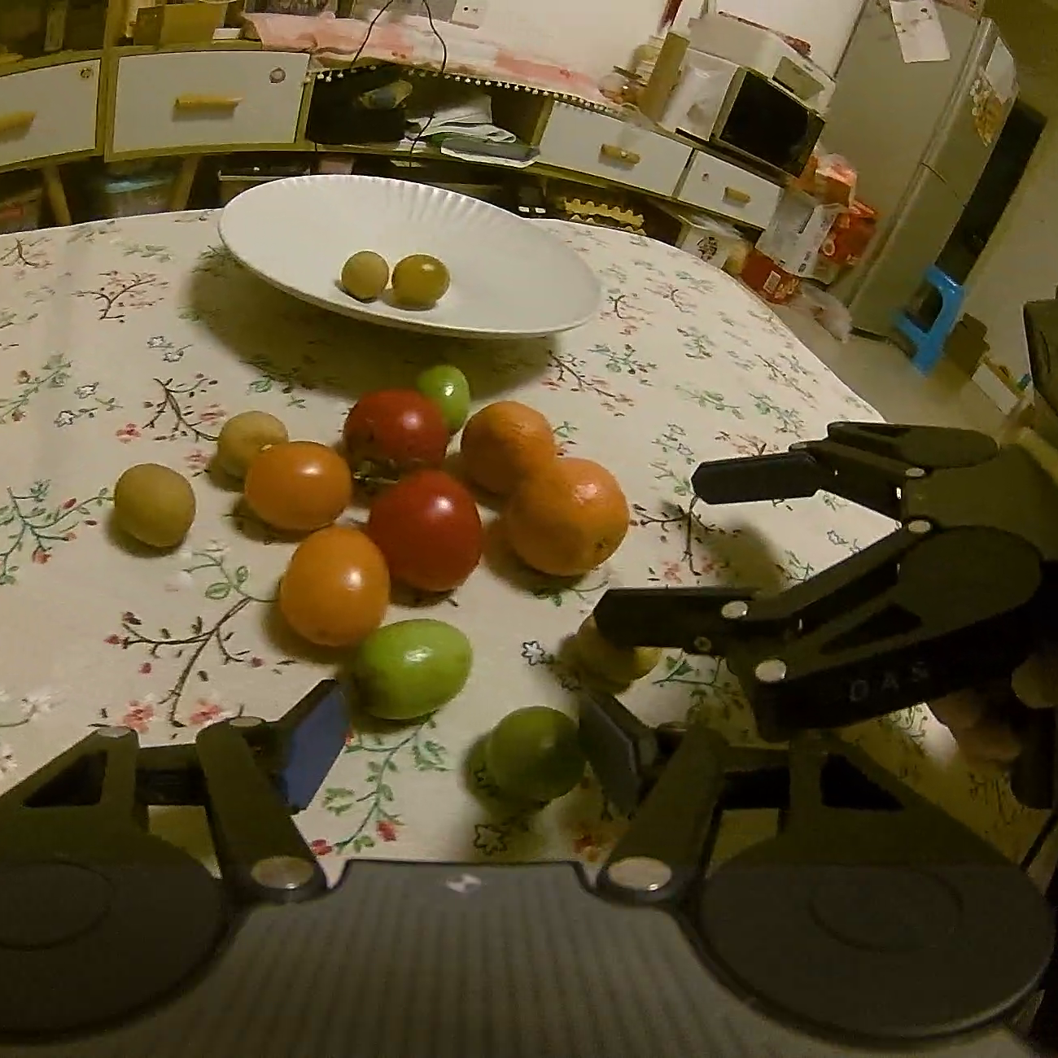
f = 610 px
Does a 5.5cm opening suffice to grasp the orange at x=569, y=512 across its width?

yep

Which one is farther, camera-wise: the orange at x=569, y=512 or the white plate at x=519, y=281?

the white plate

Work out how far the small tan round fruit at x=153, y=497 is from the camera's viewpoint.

17.1cm

